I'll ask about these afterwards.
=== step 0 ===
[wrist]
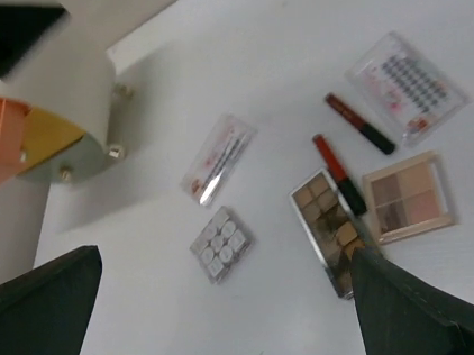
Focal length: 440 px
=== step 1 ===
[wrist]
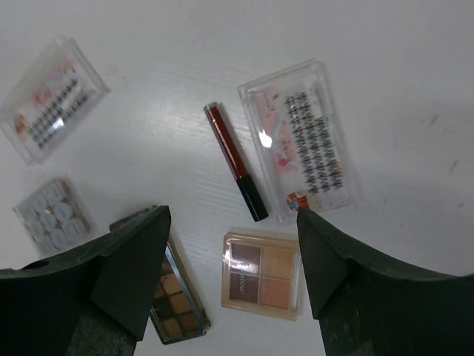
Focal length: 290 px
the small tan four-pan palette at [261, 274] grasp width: 7 centimetres
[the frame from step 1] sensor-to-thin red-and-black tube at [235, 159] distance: 24 centimetres
